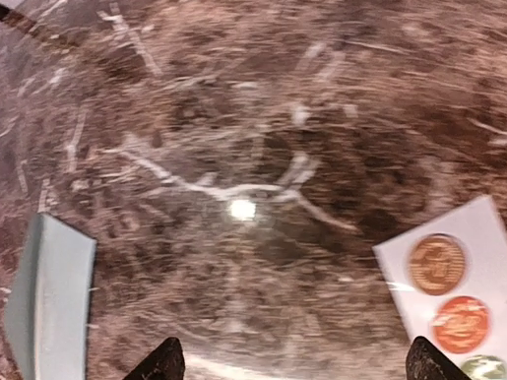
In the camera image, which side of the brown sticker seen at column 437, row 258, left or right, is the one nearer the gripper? left
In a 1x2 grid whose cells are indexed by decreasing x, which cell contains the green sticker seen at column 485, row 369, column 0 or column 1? column 0
